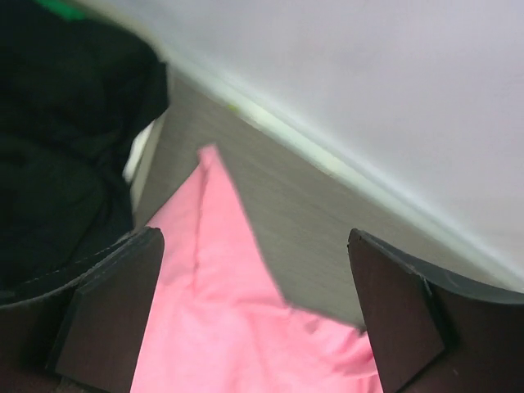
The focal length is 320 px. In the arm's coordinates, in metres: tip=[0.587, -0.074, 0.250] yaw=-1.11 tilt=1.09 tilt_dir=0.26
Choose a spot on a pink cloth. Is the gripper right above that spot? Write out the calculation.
Pink cloth: at (224, 335)
Going straight down, the gripper lands at: (185, 247)
Offset right in the image ≈ 0.046 m
Offset up in the image ≈ -0.096 m
Image right, in the arm's axes = (cos(yaw), sin(yaw)) = (cos(-1.11), sin(-1.11)) = (0.445, -0.896)
Image up, in the arm's axes = (-sin(yaw), cos(yaw)) = (0.896, 0.445)
Move = offset right × image right + offset up × image up = 0.046 × (0.445, -0.896) + (-0.096) × (0.896, 0.445) = (-0.066, -0.084) m
Target = tip + move = (0.587, -0.074) + (-0.066, -0.084) = (0.521, -0.158) m
Length of the move = √((-0.066)² + (-0.084)²) = 0.107 m
Lined up (within 0.02 m)? 0.107 ≥ 0.02, so no
